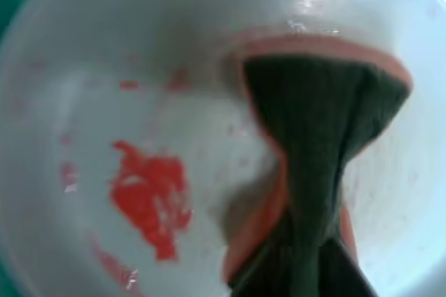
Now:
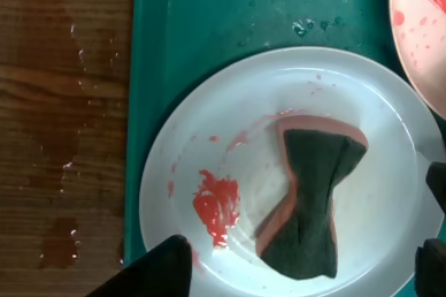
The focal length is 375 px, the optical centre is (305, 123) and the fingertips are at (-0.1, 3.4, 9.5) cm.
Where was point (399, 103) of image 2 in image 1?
out of view
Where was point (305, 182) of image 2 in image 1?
[293, 157]
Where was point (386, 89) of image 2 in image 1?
out of view
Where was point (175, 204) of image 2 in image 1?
[80, 199]
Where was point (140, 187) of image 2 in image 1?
out of view
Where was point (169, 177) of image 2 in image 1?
[60, 156]
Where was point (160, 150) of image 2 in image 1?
[19, 107]
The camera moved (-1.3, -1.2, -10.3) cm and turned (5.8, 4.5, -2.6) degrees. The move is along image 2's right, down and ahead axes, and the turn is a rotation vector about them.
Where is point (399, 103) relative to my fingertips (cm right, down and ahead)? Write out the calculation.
Match in image 1: out of view, so can't triangulate
Depth ~ 23.0 cm
Right of the camera = (x - centre x) * depth / focal length = (399 - 305) * 23.0 / 375 = 5.8 cm
Down from the camera = (y - centre y) * depth / focal length = (103 - 123) * 23.0 / 375 = -1.2 cm
From the fingertips = (right, down, depth) - fingertips = (5.8, -1.2, 23.0) - (-0.1, 3.4, 9.5) = (5.9, -4.6, 13.5) cm
If I closed now, would that point be between the fingertips? no
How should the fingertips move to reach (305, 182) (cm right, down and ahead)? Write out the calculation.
Match in image 1: (293, 157)
Lens distortion: small
Corrected for the turn = (293, 157) rotated by (-5.8, -4.5, 2.6) degrees = (261, 195)
Disparity in x = 261 - 305 = -44 px
Pixels from centre = 261 - 305 = -44 px
Depth = (focal length * move right - pixels from centre * move ahead) / disparity = (375 * (-1.3) - (-44) * (-10.3)) / (-44) = (-487.5 - 453.2) / (-44) = -940.7 / (-44) = 21.4 cm
Right of the camera = (x - centre x) * depth / focal length = (305 - 305) * 21.4 / 375 = 0.0 cm
Down from the camera = (y - centre y) * depth / focal length = (182 - 123) * 21.4 / 375 = 3.4 cm
From the fingertips = (right, down, depth) - fingertips = (0.0, 3.4, 21.4) - (-0.1, 3.4, 9.5) = (0.1, 0.0, 11.9) cm
If I closed now, would that point be between the fingertips? no
